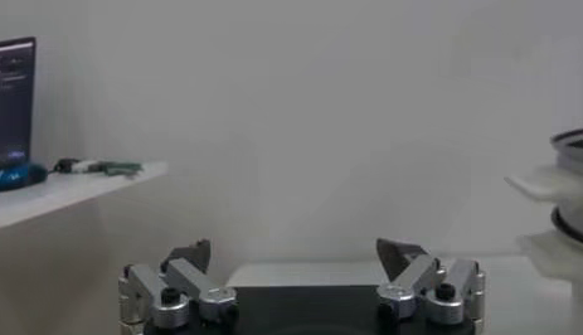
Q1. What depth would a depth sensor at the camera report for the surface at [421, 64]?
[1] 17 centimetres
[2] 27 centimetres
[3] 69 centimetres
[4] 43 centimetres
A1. [3] 69 centimetres

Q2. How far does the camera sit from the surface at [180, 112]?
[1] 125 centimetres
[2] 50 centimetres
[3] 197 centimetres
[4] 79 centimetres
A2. [4] 79 centimetres

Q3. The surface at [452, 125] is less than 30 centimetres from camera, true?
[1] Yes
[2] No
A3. [2] No

